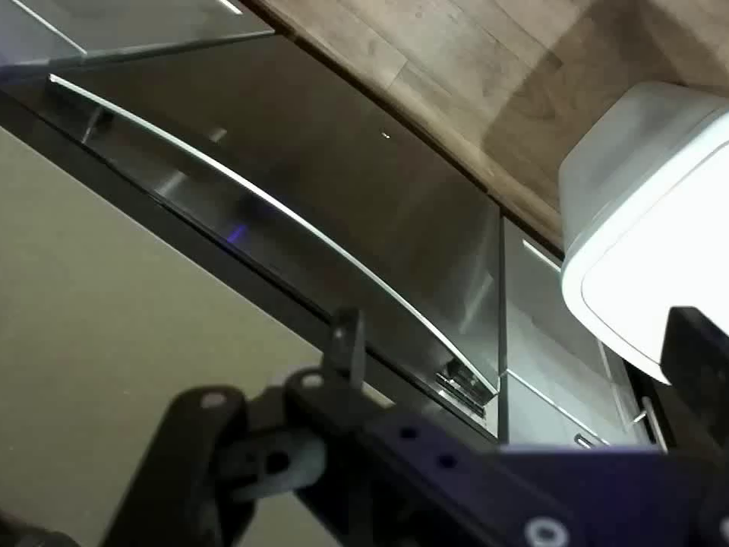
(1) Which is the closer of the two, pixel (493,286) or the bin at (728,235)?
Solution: The bin at (728,235).
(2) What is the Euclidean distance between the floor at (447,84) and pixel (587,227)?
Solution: 590 millimetres.
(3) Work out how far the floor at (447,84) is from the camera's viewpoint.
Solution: 1273 millimetres.
